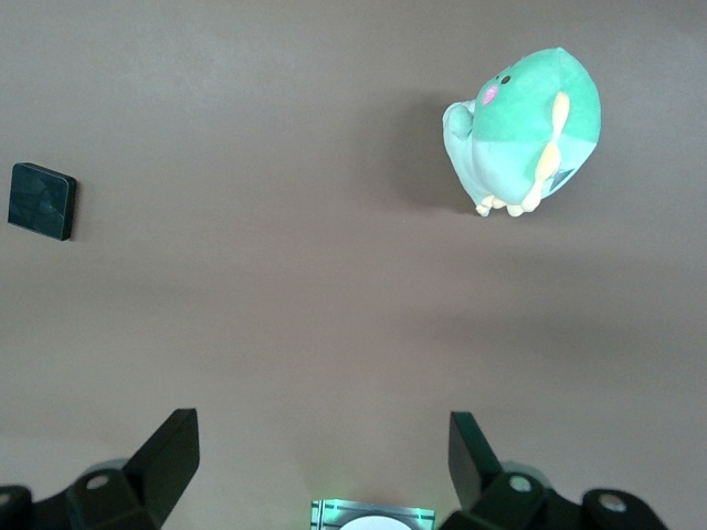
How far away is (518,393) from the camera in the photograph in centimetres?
59.9

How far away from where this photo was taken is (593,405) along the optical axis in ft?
1.965

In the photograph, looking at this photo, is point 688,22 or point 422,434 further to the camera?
point 422,434

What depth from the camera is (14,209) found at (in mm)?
543

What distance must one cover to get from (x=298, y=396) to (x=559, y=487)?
41.6 cm

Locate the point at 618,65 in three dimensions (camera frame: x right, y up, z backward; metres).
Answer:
(0.298, 0.229, -0.481)

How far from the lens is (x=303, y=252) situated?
1.830ft

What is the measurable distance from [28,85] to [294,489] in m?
0.662

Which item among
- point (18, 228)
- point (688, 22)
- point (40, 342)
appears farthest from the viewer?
point (40, 342)

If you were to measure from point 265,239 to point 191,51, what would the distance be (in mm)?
237

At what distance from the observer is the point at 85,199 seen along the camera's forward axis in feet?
1.810

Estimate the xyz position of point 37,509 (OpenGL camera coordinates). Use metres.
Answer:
(-0.078, -0.059, -0.103)

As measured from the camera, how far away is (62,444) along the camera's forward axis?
0.661 metres

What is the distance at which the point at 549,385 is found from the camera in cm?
59.3

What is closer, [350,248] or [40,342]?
[350,248]

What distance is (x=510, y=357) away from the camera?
58.4cm

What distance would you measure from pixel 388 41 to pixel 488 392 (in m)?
0.475

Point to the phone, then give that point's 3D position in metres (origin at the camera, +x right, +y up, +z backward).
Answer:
(42, 201), at (-0.400, 0.083, -0.539)
